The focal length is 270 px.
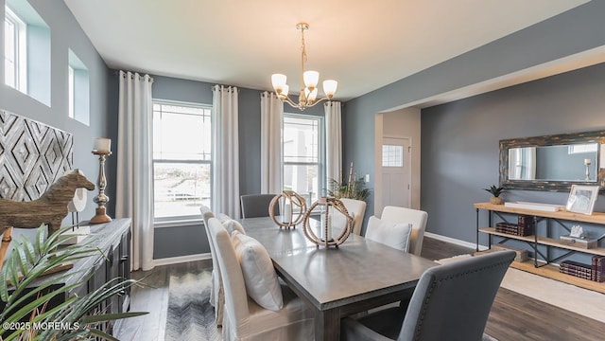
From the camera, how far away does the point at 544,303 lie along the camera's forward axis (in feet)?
8.85

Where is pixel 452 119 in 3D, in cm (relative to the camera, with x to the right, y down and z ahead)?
(278, -94, 506)

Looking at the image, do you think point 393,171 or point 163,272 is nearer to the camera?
point 163,272

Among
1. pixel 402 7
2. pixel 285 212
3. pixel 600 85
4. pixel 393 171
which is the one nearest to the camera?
pixel 402 7

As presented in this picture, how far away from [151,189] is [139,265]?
1.03 meters

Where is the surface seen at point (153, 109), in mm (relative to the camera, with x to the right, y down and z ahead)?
(-2137, -875, 3920)

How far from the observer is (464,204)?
4.83 metres

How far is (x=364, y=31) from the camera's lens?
8.55 ft

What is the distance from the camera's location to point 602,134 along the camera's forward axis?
3.23 meters

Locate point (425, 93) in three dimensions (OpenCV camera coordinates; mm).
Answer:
(1600, -999, 3541)

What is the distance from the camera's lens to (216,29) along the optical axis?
2.59 metres

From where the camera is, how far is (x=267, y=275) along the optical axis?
61.6 inches

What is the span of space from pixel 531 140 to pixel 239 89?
4.40m

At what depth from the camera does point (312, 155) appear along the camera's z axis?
16.6ft

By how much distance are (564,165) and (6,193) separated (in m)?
5.51

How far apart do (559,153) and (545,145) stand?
18 centimetres

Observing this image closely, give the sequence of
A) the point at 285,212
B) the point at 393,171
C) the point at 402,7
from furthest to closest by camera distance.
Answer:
the point at 393,171, the point at 285,212, the point at 402,7

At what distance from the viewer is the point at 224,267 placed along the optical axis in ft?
5.08

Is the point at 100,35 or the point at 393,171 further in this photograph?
the point at 393,171

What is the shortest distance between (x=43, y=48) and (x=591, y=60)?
538 centimetres

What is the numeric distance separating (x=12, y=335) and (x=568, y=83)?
5.30 metres

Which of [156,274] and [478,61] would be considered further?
[156,274]

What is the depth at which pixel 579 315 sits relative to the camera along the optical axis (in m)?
2.47
